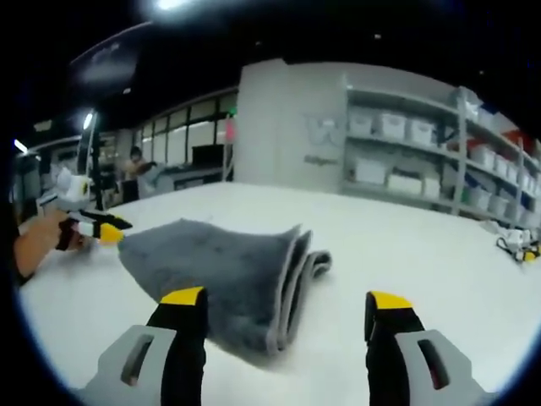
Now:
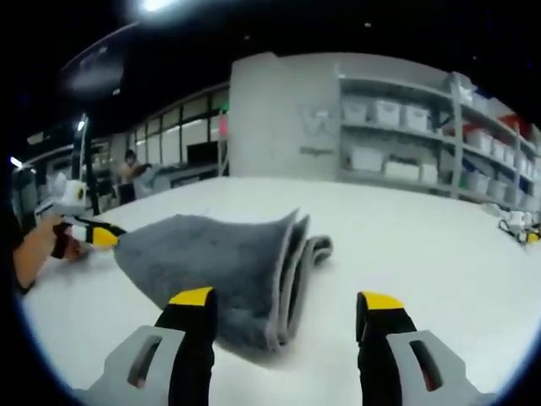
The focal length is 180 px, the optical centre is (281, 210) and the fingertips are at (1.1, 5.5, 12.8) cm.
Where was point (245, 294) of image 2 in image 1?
[247, 302]
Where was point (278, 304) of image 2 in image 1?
[279, 313]
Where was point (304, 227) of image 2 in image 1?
[306, 242]
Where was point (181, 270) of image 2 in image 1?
[186, 275]
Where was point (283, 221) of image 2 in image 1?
[286, 234]
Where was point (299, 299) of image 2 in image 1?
[298, 310]
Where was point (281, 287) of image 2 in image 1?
[283, 298]
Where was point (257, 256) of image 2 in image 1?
[260, 267]
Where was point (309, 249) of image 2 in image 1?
[310, 264]
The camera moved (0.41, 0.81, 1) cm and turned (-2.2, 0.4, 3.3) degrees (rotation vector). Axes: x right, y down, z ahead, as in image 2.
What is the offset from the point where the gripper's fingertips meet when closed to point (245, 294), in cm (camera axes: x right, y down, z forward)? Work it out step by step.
In image 1: (247, 302)
Lens distortion: too large to triangulate
Estimated depth: about 13.5 cm
Right of the camera: about -3.0 cm
Down from the camera: about 6.9 cm
Offset = (right, down, depth) - fingertips = (-3.0, 6.9, 13.5) - (1.1, 5.5, 12.8) = (-4.1, 1.4, 0.7) cm
Would the fingertips close on that exact spot? maybe
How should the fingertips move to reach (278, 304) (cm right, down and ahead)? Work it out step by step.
In image 1: (279, 313)
Lens distortion: too large to triangulate
Estimated depth: about 12.0 cm
Right of the camera: about -0.2 cm
Down from the camera: about 6.9 cm
Offset = (right, down, depth) - fingertips = (-0.2, 6.9, 12.0) - (1.1, 5.5, 12.8) = (-1.3, 1.4, -0.8) cm
Would the fingertips close on that exact spot? maybe
